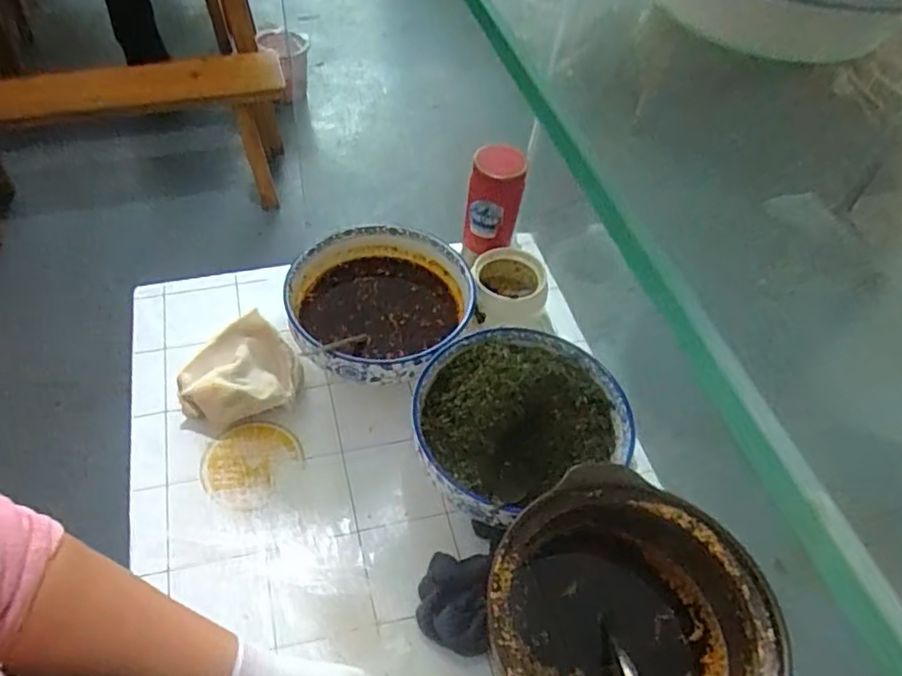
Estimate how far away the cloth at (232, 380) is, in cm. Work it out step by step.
Edge pixels: (188, 418), (285, 338)
Real size ~ 15.7 cm
Apparent size = sqrt((285 - 188)**2 + (418 - 338)**2) = 126 px
Focal length ~ 640 px
Depth = focal length * real size / apparent size = 640 * 15.7 / 126 = 79.7 cm
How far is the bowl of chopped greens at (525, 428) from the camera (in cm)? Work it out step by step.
Edge pixels: (424, 464), (609, 370)
Real size ~ 23.4 cm
Apparent size = sqrt((609 - 424)**2 + (464 - 370)**2) = 208 px
Depth = focal length * real size / apparent size = 640 * 23.4 / 208 = 72.0 cm
